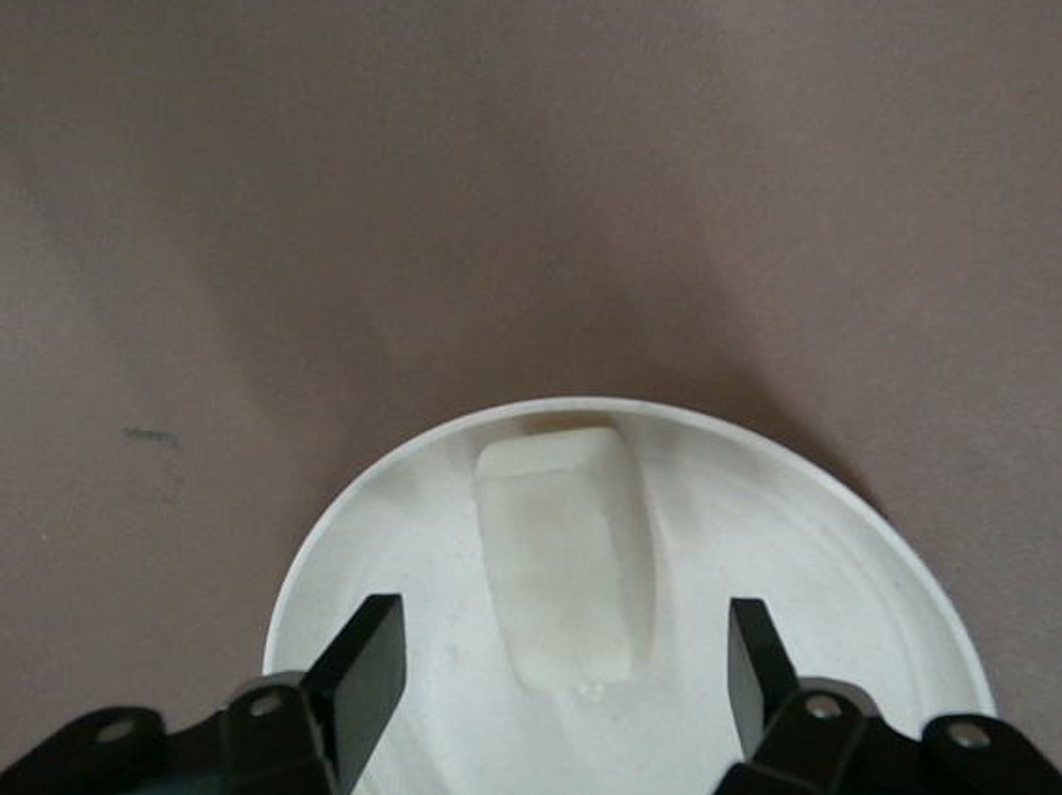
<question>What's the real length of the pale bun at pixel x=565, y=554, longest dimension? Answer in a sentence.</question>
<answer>The physical length of the pale bun at pixel x=565, y=554 comes to roughly 6.4 cm.</answer>
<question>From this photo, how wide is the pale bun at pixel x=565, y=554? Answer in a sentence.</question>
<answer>The real width of the pale bun at pixel x=565, y=554 is roughly 4.4 cm.</answer>
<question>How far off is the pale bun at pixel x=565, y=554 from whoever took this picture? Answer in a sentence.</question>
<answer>The image puts the pale bun at pixel x=565, y=554 at a depth of 17.2 cm.</answer>
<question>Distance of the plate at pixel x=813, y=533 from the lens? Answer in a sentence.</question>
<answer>The plate at pixel x=813, y=533 lies at roughly 18.7 cm from the camera.</answer>
